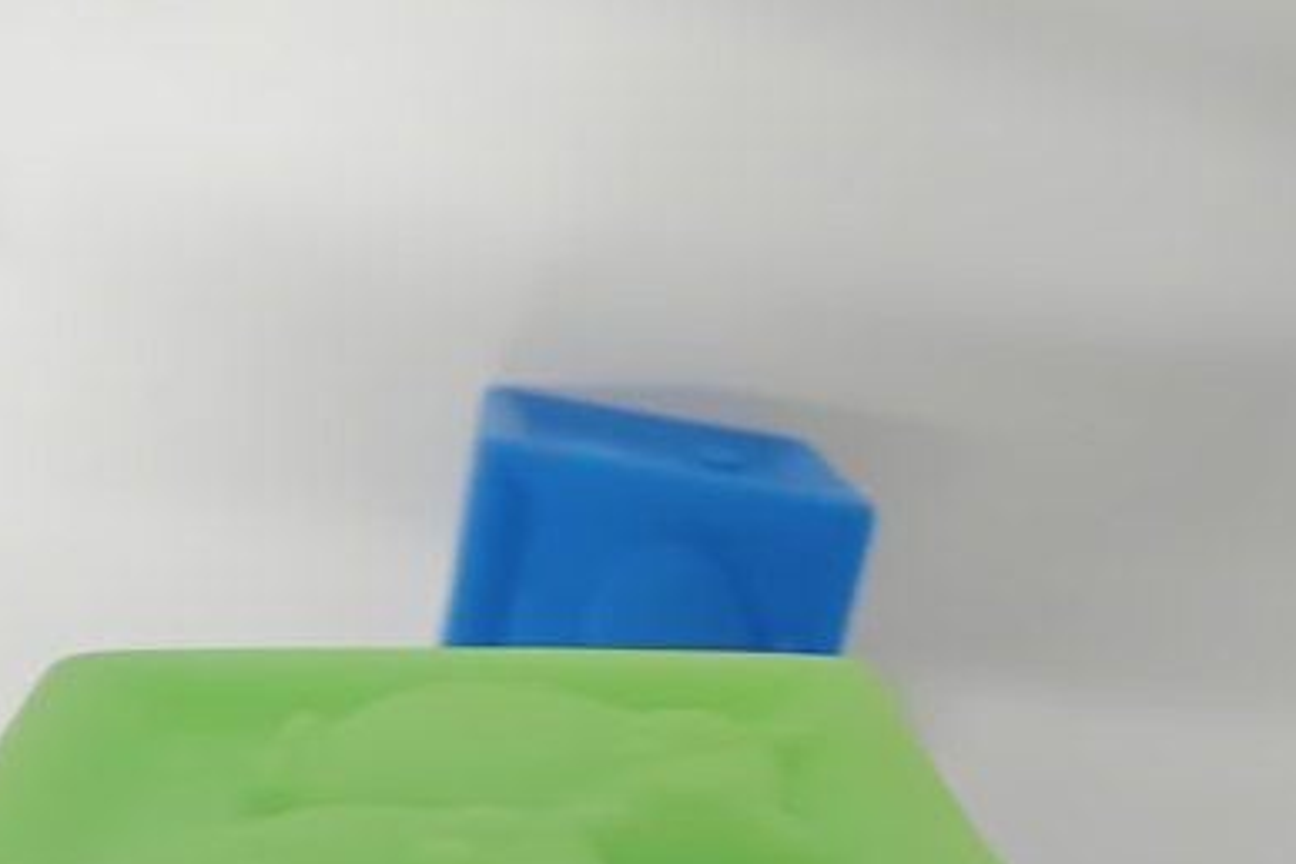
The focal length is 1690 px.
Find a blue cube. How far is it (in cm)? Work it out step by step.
Location: (627, 527)
Endpoints: (465, 513), (855, 578)
Apparent size = √((855 − 465)² + (578 − 513)²) = 395 px
Physical size ≈ 5.3 cm
Distance from the camera = focal length × physical size ÷ apparent size = 1690 × 5.3 ÷ 395 = 22.7 cm
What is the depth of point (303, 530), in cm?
28.0
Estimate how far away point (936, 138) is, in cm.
26.2
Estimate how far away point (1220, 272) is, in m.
0.267
